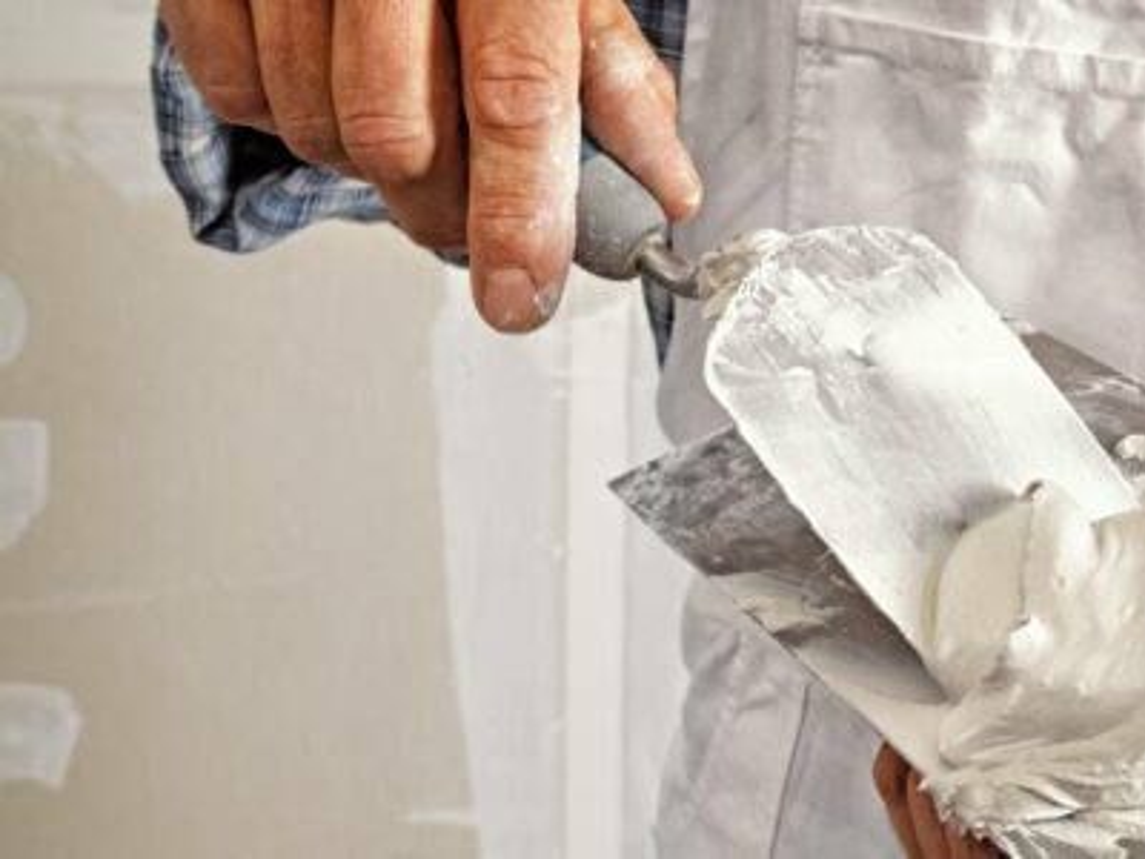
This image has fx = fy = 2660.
What's the 3D distance the putty knife handle at (625, 230) to the white joint compound at (1132, 651)?
(A) 20.4 cm
(B) 9.6 cm
(A) 20.4 cm
which of the white joint compound at (1132, 651) and pixel (207, 513) does the camera see from farther away
(A) pixel (207, 513)
(B) the white joint compound at (1132, 651)
(A) pixel (207, 513)
the depth at the putty knife handle at (625, 230)?
(A) 337.1 cm
(B) 132.2 cm
(C) 211.1 cm
(D) 82.8 cm
(D) 82.8 cm
So how far away from us is pixel (739, 319) in this picture?
(A) 168.1 cm
(B) 82.7 cm
(B) 82.7 cm
Guess how far pixel (1011, 448) is from the lens.
(A) 83.8 cm
(B) 831.6 cm
(C) 387.1 cm
(D) 180.2 cm
(A) 83.8 cm
Looking at this photo, what's the depth of pixel (940, 694)?
(A) 79.8 cm
(B) 25.6 cm
(C) 45.2 cm
(D) 14.5 cm
(A) 79.8 cm
